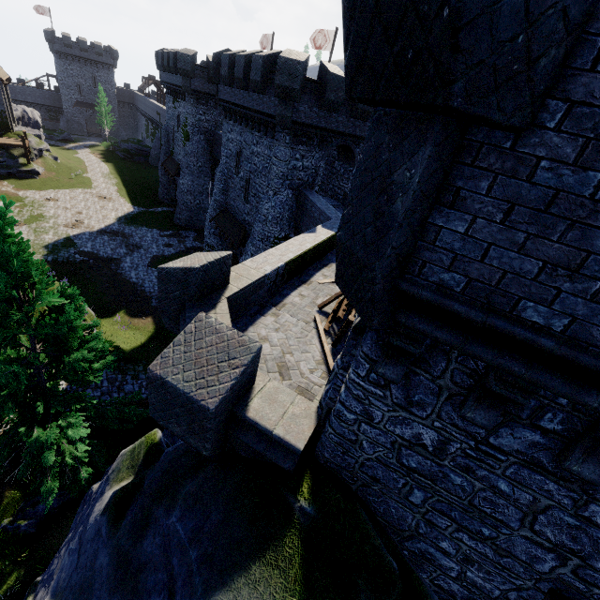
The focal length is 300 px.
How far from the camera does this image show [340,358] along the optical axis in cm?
486

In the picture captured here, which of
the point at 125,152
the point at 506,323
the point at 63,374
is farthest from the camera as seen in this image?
the point at 125,152

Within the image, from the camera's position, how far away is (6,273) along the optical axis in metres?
7.64

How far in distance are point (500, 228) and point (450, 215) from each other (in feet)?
1.14

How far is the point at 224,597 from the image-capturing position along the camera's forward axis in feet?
13.5

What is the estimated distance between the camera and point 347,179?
22.8 metres

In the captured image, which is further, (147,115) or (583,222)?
(147,115)

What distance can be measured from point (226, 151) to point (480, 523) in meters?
27.2

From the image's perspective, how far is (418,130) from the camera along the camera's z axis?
6.91 ft

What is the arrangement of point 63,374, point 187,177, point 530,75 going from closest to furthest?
1. point 530,75
2. point 63,374
3. point 187,177

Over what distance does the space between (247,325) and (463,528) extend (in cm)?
635

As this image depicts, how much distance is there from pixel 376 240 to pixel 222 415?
3.78m

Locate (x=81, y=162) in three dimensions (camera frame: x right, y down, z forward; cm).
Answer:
(-3491, -2190, 4784)

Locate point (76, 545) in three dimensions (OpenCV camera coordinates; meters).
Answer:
(-5.49, 6.02, 7.37)

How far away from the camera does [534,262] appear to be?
2.16 m

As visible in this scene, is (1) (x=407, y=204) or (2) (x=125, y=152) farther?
(2) (x=125, y=152)

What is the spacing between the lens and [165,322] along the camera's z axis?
809 cm

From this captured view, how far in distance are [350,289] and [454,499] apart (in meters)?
3.25

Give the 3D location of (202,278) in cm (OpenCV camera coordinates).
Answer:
(-231, -50, 716)

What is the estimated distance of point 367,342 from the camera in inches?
145

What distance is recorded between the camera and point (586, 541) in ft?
11.0

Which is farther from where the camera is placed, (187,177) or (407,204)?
(187,177)

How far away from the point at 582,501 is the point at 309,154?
66.6 feet
